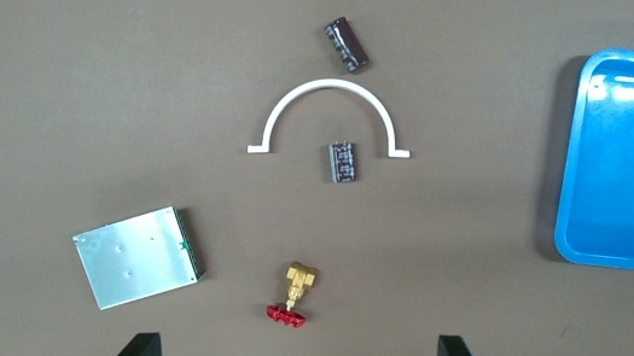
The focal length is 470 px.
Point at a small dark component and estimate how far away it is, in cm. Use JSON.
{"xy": [342, 36], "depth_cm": 55.4}
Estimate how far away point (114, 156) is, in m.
0.595
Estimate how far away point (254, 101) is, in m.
0.589
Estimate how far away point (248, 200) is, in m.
0.603
